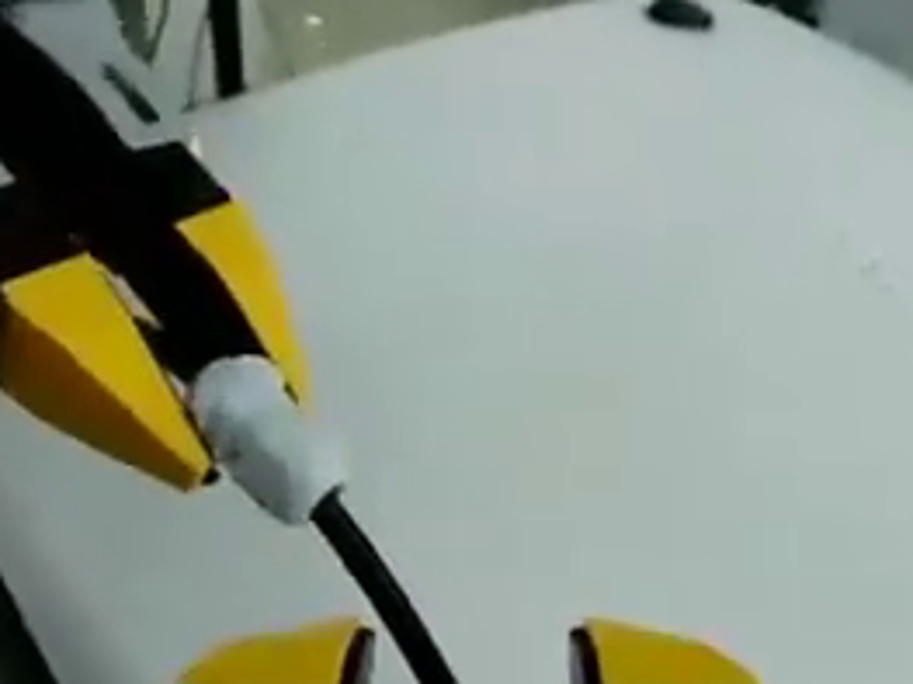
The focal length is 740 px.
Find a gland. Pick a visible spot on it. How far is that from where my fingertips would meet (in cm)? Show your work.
Where the fingertips would meet: at (463, 607), depth ≈ 12.5 cm
Gland: at (262, 432), depth ≈ 12.4 cm
Ahead = object depth - fingertip depth = 12.4 - 12.5 = -0.1 cm
Right of the fingertips ≈ -3.5 cm
Down from the fingertips ≈ -3.4 cm
Straight-line distance = √(ahead² + right² + down²) = √((-0.1)² + (-3.5)² + (-3.4)²) = 4.9 cm
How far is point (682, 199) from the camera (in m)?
0.580
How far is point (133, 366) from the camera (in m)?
0.122
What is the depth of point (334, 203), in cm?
52.9
